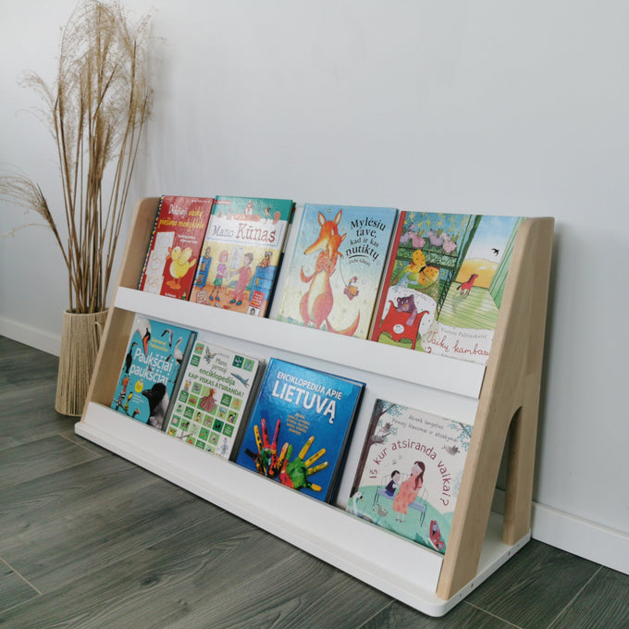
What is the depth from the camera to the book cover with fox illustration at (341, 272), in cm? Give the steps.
Opposite edges: (348, 205), (318, 329)
Physical size parallel to the image plane: about 31.0 cm
Size in the image = sqrt((348 - 318)^2 + (329 - 205)^2) = 128 px
Focal length: about 610 px
Depth = focal length * physical size / size in the image = 610 * 31.0 / 128 = 147.7 cm
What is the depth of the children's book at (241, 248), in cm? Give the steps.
Opposite edges: (256, 197), (229, 310)
Physical size parallel to the image plane: about 31.8 cm
Size in the image = sqrt((256 - 229)^2 + (310 - 197)^2) = 116 px
Depth = focal length * physical size / size in the image = 610 * 31.8 / 116 = 167.2 cm
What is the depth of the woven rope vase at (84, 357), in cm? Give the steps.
Opposite edges: (85, 313), (60, 414)
Physical size parallel to the image plane: about 34.7 cm
Size in the image = sqrt((85 - 60)^2 + (414 - 313)^2) = 104 px
Depth = focal length * physical size / size in the image = 610 * 34.7 / 104 = 203.5 cm
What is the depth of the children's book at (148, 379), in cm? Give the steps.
Opposite edges: (167, 324), (140, 421)
Physical size parallel to the image plane: about 29.5 cm
Size in the image = sqrt((167 - 140)^2 + (421 - 324)^2) = 101 px
Depth = focal length * physical size / size in the image = 610 * 29.5 / 101 = 178.2 cm
